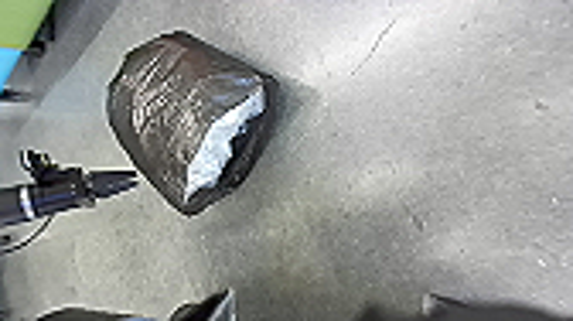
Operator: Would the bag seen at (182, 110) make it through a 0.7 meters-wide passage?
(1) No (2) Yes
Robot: 2
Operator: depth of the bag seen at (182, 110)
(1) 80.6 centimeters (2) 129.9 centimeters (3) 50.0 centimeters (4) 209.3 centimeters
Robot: 3
